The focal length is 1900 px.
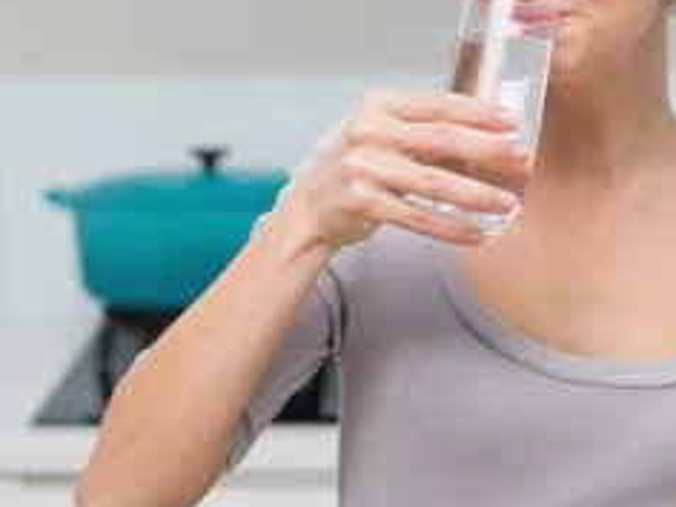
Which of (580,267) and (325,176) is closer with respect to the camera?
(325,176)

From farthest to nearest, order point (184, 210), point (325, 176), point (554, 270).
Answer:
point (184, 210)
point (554, 270)
point (325, 176)

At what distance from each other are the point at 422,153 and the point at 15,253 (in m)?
1.65

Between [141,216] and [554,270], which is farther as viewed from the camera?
[141,216]

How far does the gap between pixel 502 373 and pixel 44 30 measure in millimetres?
1481

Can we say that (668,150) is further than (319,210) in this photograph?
Yes

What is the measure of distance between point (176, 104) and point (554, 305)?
1.35 m

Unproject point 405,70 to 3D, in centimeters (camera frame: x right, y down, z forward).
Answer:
(9, -25, 258)

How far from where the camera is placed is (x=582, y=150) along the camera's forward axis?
1384 millimetres

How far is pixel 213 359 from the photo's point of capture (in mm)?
1186

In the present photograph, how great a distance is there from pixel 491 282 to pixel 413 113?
0.27 m

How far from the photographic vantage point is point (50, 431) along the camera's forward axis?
211 cm

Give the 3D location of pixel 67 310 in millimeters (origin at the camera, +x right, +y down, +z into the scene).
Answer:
(-375, 79, 2681)

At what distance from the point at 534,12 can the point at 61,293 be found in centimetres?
160

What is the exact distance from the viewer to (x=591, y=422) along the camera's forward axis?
50.5 inches

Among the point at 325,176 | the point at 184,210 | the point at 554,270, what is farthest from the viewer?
the point at 184,210

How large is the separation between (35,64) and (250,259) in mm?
1506

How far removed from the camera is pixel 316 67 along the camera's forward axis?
8.50 feet

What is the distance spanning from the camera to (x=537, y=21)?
118 centimetres

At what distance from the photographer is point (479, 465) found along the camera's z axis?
4.21 feet

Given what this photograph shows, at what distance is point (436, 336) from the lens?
1.30 meters

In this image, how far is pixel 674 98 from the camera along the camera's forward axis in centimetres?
255

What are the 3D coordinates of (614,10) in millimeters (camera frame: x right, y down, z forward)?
(183, -161, 1248)
